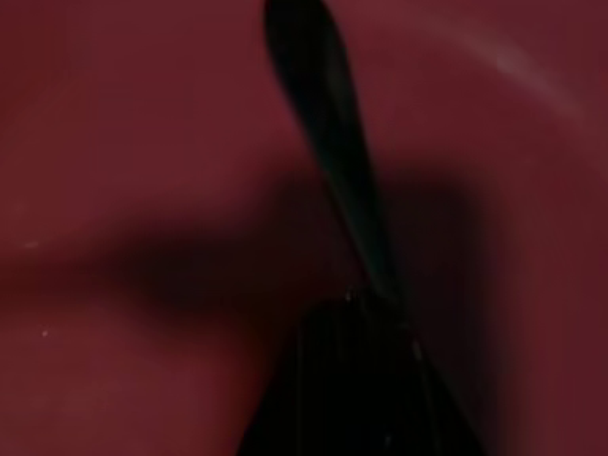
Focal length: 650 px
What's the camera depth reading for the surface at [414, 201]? The camera is 12.4 centimeters from the surface at [414, 201].
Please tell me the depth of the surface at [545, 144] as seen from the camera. I'd estimate 13.0 centimeters.
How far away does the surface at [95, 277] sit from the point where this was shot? Looks like 11.2 centimeters.
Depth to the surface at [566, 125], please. It's about 13.1 centimeters away.
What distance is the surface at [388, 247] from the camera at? It's roughly 12.1 centimeters from the lens.
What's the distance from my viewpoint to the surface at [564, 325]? It's 12.1 centimeters away.
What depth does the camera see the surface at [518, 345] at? That's 12.0 centimeters.
